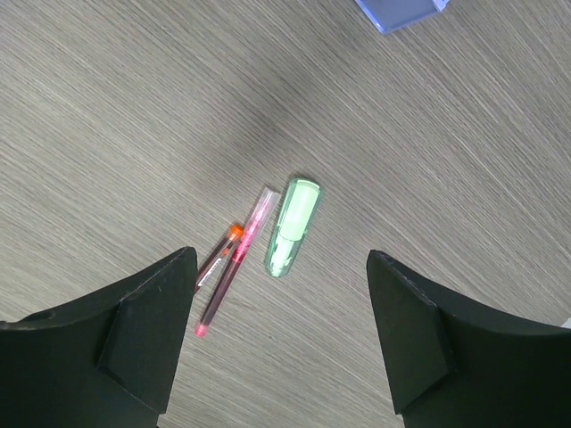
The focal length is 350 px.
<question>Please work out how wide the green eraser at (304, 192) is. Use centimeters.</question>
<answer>2.5 cm</answer>
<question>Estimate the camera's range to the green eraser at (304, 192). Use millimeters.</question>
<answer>271 mm</answer>
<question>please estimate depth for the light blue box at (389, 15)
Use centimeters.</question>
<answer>23.2 cm</answer>
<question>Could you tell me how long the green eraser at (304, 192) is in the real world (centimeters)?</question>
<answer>8.4 cm</answer>
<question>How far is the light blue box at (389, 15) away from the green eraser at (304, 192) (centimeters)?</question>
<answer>13.4 cm</answer>
